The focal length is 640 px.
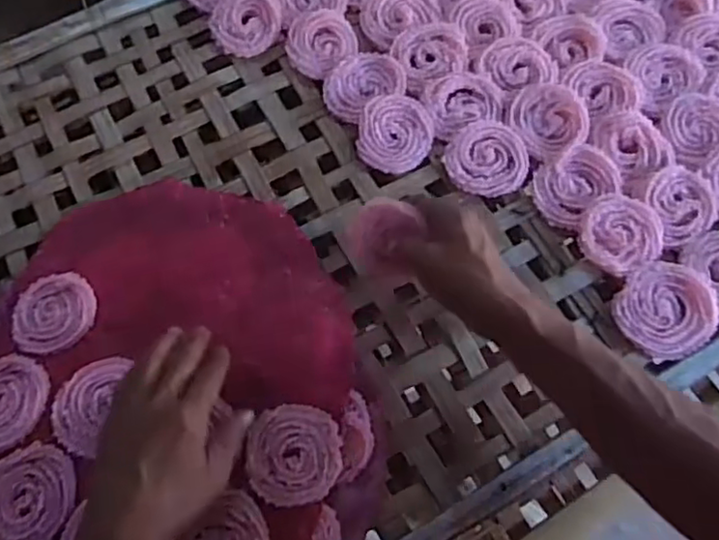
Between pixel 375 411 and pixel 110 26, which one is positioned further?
pixel 110 26

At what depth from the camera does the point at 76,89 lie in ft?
2.08

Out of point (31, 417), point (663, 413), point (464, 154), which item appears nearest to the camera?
point (663, 413)

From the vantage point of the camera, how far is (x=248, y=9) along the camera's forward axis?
0.64 m

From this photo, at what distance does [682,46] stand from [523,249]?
0.28 m

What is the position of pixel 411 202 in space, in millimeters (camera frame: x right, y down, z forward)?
(42, -55, 516)

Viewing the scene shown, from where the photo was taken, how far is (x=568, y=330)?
0.44m

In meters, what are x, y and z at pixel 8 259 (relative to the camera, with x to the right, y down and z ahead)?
(-0.315, -0.010, 0.580)

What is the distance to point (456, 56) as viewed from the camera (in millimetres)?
622

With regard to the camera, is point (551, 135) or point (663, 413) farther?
point (551, 135)

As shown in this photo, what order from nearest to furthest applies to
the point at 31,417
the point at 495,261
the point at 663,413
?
the point at 663,413 < the point at 495,261 < the point at 31,417

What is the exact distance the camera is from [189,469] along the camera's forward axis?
43.5 cm

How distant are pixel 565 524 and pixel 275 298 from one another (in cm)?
30.3

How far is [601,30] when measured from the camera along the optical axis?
0.64 meters

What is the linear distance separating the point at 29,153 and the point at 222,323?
26.2 centimetres

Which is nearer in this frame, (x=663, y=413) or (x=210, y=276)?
(x=663, y=413)

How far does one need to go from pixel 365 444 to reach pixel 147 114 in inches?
14.79

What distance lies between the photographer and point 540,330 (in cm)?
44.0

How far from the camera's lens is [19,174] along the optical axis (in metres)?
0.61

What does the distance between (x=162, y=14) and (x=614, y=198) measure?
0.48 metres

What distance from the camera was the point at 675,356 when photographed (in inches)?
21.21

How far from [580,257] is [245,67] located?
37.1 centimetres

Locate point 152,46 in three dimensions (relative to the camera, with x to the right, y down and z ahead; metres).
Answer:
(-0.211, -0.227, 0.645)
